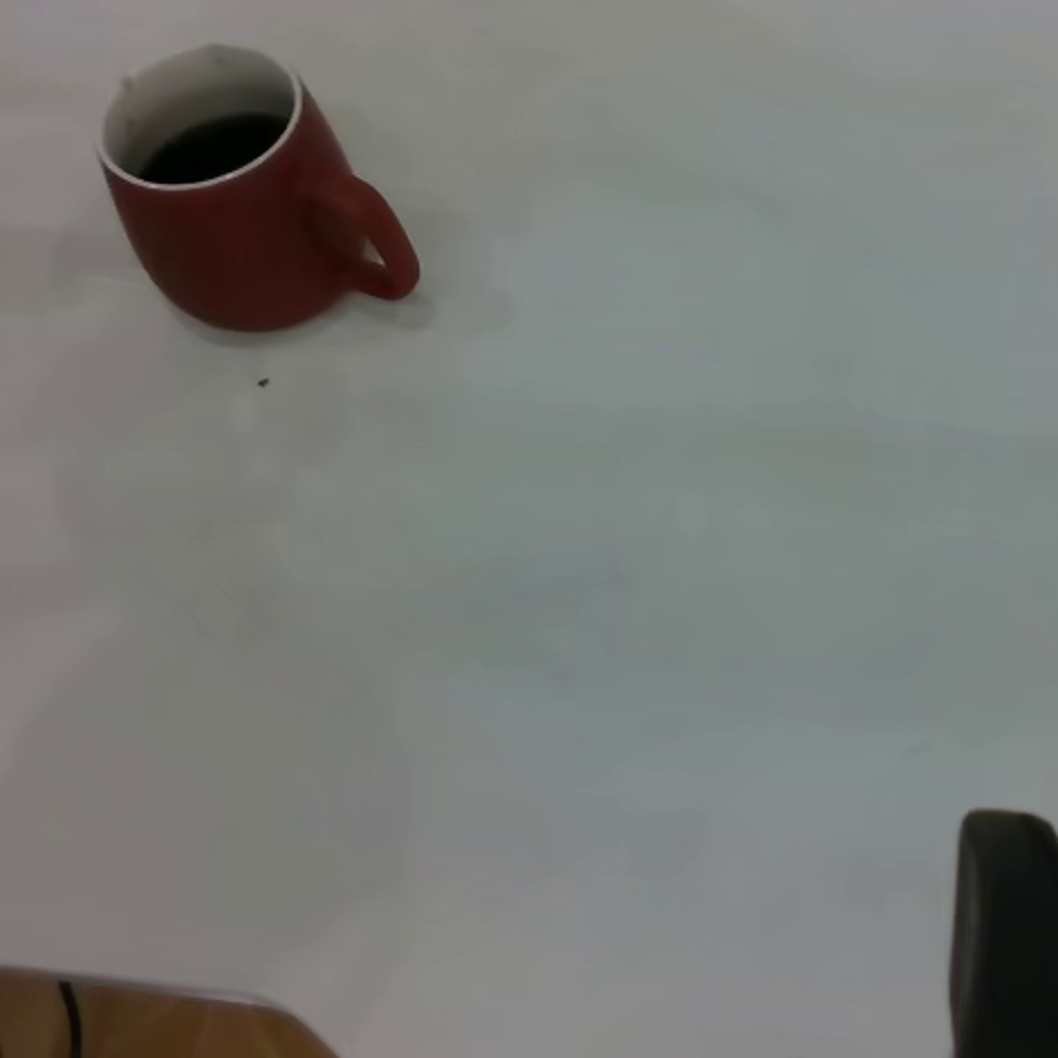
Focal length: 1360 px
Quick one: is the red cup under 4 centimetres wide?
No
